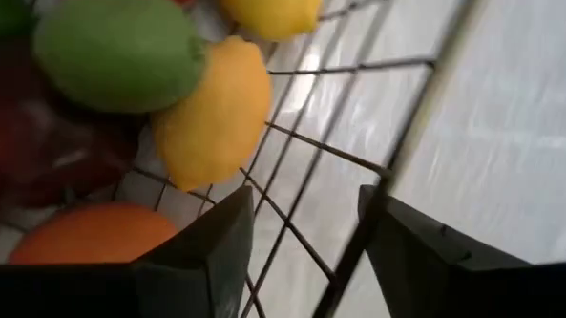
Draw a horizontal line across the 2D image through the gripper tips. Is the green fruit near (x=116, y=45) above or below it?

above

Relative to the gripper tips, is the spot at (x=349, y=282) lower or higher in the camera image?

lower

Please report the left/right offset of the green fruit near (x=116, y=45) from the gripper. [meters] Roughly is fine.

left: 0.06

